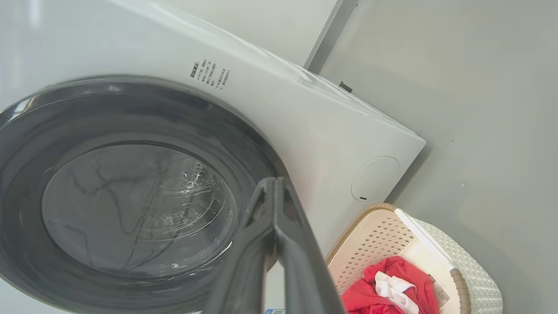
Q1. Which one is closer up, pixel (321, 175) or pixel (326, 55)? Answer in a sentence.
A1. Pixel (321, 175) is closer.

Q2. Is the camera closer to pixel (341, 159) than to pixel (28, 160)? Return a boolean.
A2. False

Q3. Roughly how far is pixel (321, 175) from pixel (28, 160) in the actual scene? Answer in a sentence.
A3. My estimate is 43.5 centimetres.

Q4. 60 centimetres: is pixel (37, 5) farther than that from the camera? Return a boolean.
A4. False

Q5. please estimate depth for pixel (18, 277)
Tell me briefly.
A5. About 42.7 centimetres from the camera.

